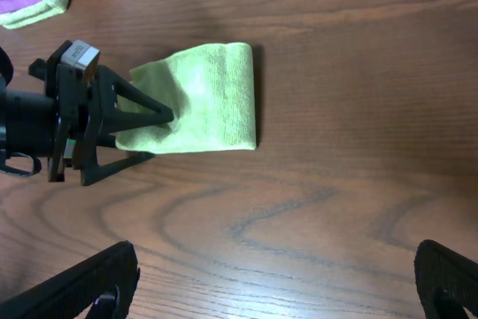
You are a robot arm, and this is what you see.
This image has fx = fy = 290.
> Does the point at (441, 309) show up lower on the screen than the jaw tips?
Yep
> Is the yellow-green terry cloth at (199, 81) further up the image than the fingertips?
Yep
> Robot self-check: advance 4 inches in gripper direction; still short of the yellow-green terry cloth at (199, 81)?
Yep
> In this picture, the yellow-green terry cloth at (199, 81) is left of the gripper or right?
left
